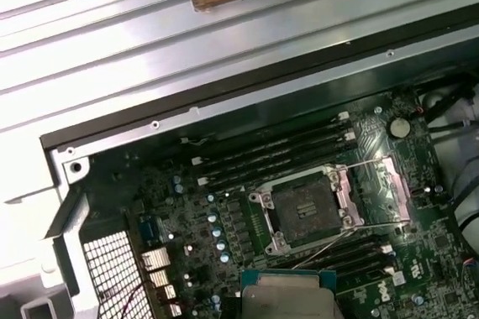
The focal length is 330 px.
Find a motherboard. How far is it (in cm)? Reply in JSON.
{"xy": [334, 189], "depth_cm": 33.3}
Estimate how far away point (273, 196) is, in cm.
33.2
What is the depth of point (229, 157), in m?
0.332
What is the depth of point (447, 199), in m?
0.334
